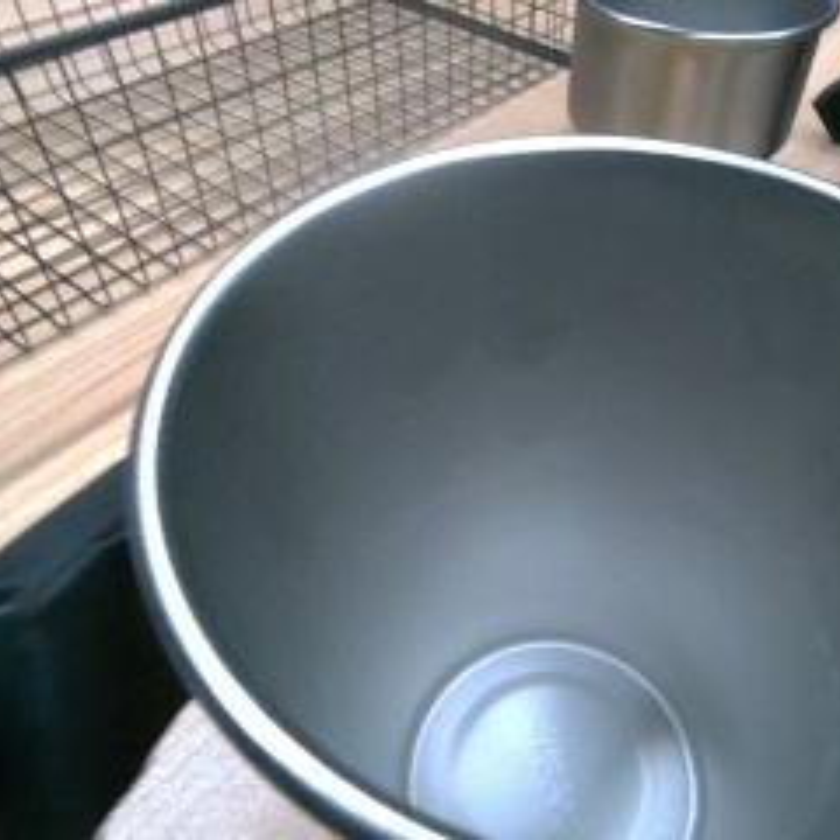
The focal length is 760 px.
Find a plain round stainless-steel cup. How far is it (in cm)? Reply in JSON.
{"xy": [687, 64], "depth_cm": 20.3}
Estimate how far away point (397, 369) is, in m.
0.102
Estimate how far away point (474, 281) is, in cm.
10.1
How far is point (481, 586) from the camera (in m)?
0.134
